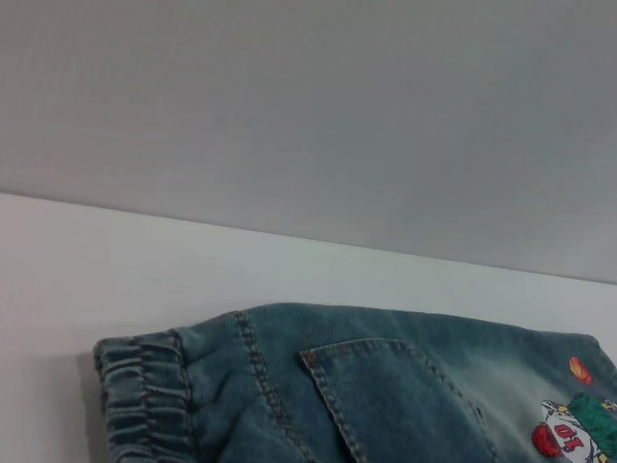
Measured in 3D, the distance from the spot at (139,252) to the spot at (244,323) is 81mm.
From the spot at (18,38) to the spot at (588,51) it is 343mm.
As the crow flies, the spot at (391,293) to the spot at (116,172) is 228mm.
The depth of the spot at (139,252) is 370mm.
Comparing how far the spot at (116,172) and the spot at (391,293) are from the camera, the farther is the spot at (391,293).
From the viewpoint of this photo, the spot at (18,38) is 295mm away.
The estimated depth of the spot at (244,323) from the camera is 347mm.
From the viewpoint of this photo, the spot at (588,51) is 403mm away.
